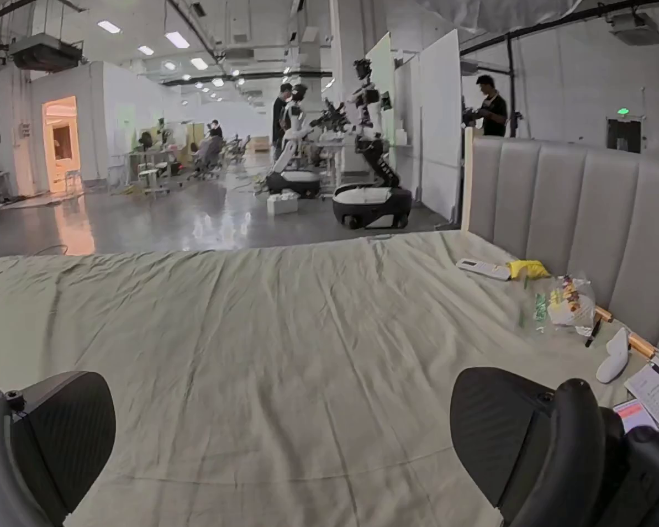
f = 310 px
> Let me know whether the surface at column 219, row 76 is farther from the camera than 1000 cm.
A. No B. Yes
A
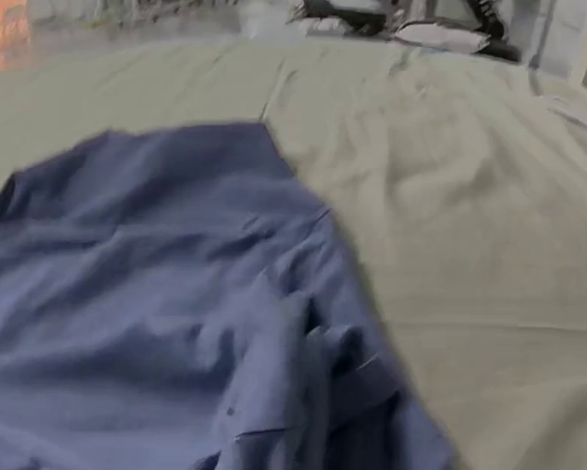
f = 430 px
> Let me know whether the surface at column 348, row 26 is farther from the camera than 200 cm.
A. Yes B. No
A
